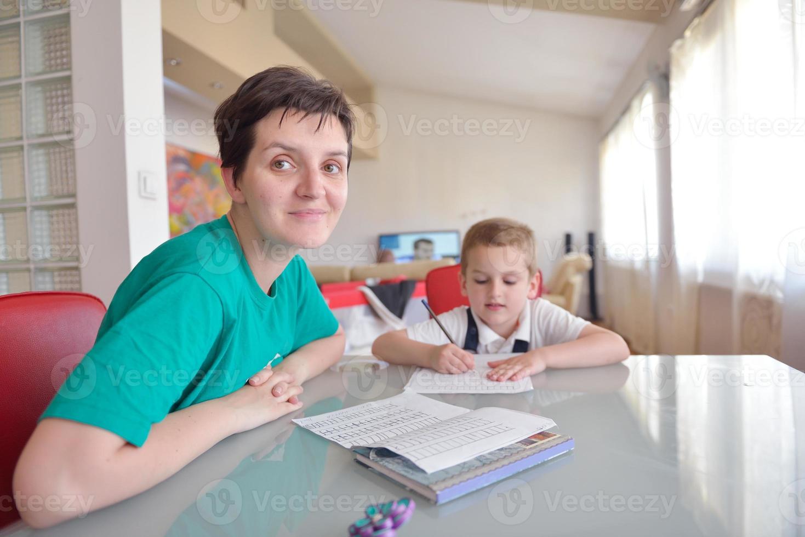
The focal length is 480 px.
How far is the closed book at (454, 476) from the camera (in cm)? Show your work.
Endpoints: (355, 461), (574, 442)
Real span: about 26.5 cm
Span in the image = sqrt((574 - 355)^2 + (461 - 442)^2) = 220 px
Depth = focal length * real span / span in the image = 480 * 26.5 / 220 = 57.8 cm
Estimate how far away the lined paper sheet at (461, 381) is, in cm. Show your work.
Endpoints: (406, 384), (532, 384)
Real span: about 26.5 cm
Span in the image = 532 - 406 = 126 px
Depth = focal length * real span / span in the image = 480 * 26.5 / 126 = 101.0 cm
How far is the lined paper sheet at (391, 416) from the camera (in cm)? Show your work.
Endpoints: (292, 421), (468, 410)
Real span: about 29.1 cm
Span in the image = sqrt((468 - 292)^2 + (421 - 410)^2) = 176 px
Depth = focal length * real span / span in the image = 480 * 29.1 / 176 = 79.4 cm
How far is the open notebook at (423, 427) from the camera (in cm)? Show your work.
Endpoints: (293, 420), (555, 425)
Real span: about 38.5 cm
Span in the image = sqrt((555 - 293)^2 + (425 - 420)^2) = 262 px
Depth = focal length * real span / span in the image = 480 * 38.5 / 262 = 70.5 cm
